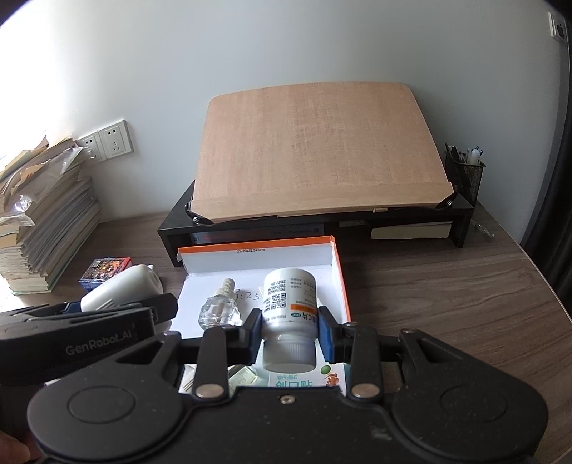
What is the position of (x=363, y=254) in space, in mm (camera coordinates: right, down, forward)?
(113, 6, 391)

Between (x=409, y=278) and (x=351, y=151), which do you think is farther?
(x=351, y=151)

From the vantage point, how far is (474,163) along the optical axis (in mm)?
410

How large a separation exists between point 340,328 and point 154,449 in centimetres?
8.2

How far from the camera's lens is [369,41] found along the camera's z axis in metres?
0.364

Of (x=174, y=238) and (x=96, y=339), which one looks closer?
(x=96, y=339)

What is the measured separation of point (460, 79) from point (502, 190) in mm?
317

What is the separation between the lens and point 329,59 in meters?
0.394

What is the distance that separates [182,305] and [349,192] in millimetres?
274

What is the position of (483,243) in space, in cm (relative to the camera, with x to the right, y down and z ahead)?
(34.1, -1.1, 37.4)

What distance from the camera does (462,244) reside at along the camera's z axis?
0.369 m

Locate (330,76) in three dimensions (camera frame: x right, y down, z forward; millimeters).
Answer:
(78, -323, 414)

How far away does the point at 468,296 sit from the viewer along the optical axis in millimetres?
297

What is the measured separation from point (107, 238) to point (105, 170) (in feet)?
0.569

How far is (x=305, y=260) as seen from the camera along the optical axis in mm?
375

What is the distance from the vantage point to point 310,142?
38.2 centimetres

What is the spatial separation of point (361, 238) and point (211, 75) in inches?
16.27

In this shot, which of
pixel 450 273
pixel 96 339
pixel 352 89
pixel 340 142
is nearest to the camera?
pixel 96 339

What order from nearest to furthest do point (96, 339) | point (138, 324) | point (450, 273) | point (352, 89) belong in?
point (96, 339) < point (138, 324) < point (450, 273) < point (352, 89)

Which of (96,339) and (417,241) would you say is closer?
(96,339)

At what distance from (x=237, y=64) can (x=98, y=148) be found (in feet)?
1.265

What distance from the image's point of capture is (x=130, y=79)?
1.327 feet

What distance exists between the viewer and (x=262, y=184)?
0.369m
